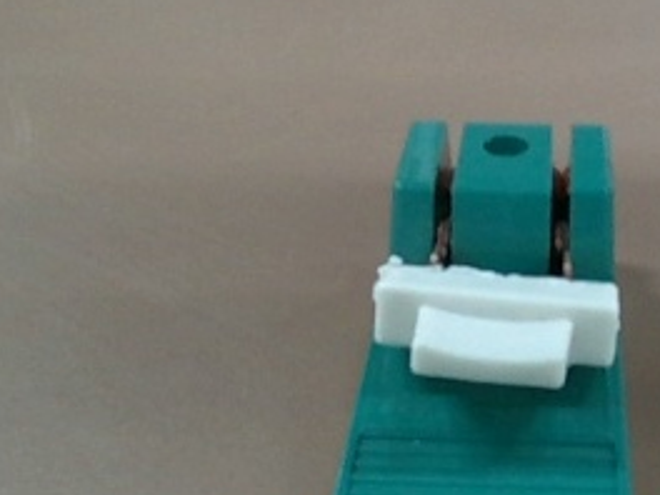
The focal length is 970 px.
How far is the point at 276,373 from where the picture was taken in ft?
0.69

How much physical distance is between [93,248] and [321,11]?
177mm

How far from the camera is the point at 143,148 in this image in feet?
1.00

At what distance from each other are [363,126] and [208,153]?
48 mm

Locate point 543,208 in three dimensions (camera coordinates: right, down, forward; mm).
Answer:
(39, -7, 172)

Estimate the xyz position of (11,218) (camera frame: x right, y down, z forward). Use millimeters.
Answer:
(-83, -8, 278)

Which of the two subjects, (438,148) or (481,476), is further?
(438,148)

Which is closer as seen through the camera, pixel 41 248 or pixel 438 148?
pixel 438 148

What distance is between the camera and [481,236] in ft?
0.57

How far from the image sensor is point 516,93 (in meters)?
0.32

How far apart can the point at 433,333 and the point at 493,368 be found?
1.1 centimetres

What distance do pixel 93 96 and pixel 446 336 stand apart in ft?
0.76

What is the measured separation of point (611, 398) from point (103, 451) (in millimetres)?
101

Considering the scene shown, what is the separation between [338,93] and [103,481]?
17.4 cm

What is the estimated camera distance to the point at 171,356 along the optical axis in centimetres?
22.0

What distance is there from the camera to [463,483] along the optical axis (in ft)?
0.45

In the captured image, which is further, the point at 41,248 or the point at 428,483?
the point at 41,248

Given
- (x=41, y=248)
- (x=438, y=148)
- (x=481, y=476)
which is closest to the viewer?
(x=481, y=476)

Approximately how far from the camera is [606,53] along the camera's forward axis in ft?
1.12

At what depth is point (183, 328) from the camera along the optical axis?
0.747 feet

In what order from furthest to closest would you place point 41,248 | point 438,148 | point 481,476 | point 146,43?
point 146,43
point 41,248
point 438,148
point 481,476

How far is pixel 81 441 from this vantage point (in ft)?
0.66

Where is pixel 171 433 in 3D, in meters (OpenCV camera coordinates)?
(-0.030, 0.037, 0.199)
